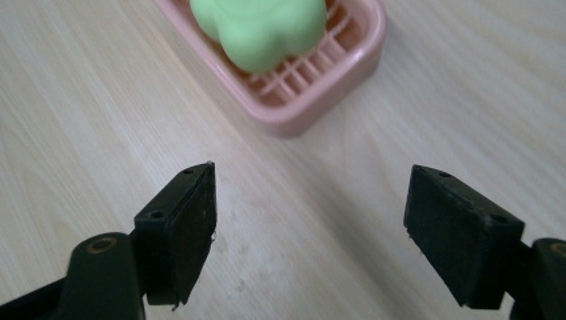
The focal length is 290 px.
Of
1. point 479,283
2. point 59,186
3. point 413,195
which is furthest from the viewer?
point 59,186

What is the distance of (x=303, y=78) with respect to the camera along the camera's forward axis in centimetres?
15.8

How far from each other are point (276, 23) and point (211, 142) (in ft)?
0.271

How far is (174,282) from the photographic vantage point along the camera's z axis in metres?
0.069

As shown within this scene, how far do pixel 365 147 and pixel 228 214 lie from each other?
0.290ft

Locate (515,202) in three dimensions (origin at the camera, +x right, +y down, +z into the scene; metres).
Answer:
(0.122, 0.022, 0.151)

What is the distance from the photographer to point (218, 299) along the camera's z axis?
0.169 metres

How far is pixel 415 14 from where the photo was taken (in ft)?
0.549

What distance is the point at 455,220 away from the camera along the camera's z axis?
0.074 metres

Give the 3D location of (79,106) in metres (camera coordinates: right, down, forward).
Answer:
(-0.138, -0.036, 0.195)

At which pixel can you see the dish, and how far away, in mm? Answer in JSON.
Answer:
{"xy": [347, 66], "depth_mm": 138}

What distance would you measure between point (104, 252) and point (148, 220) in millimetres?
11

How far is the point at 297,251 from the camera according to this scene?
0.542 feet

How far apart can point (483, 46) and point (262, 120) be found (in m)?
0.131

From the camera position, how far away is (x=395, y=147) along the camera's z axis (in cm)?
16.3

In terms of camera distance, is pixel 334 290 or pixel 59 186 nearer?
pixel 334 290

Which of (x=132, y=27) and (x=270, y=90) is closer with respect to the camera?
(x=270, y=90)

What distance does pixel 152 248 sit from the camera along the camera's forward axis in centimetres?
6.6
